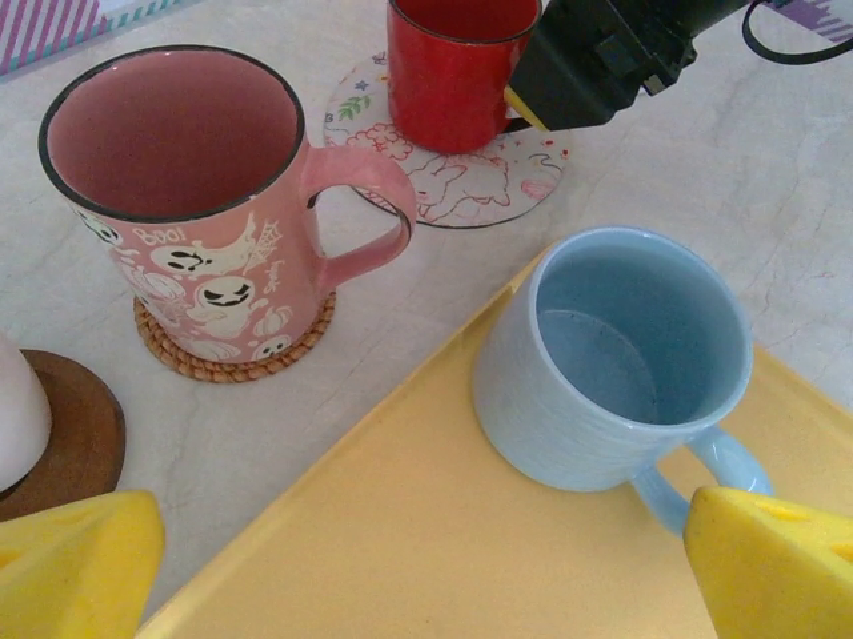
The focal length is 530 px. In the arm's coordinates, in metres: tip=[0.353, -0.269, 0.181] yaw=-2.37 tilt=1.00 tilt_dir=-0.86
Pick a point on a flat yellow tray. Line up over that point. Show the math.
Flat yellow tray: at (427, 533)
Where the gripper would land: (389, 587)
Error right in the picture ≈ 0.017 m
Error up in the picture ≈ 0.022 m
Picture right, in the arm's axes = (cos(yaw), sin(yaw)) = (cos(-2.37), sin(-2.37)) = (-0.717, -0.697)
Picture up, in the arm's axes = (-sin(yaw), cos(yaw)) = (0.697, -0.717)
Move = error right × picture right + error up × picture up = 0.017 × (-0.717, -0.697) + 0.022 × (0.697, -0.717) = (0.003, -0.028) m
Goal = tip + move = (0.353, -0.269) + (0.003, -0.028) = (0.356, -0.297) m
Length of the move = √(0.003² + (-0.028)²) = 0.028 m
Lined up to begin with (within 0.02 m)? 0.028 ≥ 0.02, so no
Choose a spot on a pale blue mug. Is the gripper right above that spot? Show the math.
Pale blue mug: at (613, 360)
Where the gripper would land: (389, 587)
Error right in the picture ≈ 0.118 m
Error up in the picture ≈ 0.110 m
Picture right, in the arm's axes = (cos(yaw), sin(yaw)) = (cos(-2.37), sin(-2.37)) = (-0.717, -0.697)
Picture up, in the arm's axes = (-sin(yaw), cos(yaw)) = (0.697, -0.717)
Move = error right × picture right + error up × picture up = 0.118 × (-0.717, -0.697) + 0.110 × (0.697, -0.717) = (-0.008, -0.161) m
Goal = tip + move = (0.353, -0.269) + (-0.008, -0.161) = (0.345, -0.430) m
Length of the move = √((-0.008)² + (-0.161)²) = 0.161 m
Lined up (within 0.02 m)? 0.161 ≥ 0.02, so no
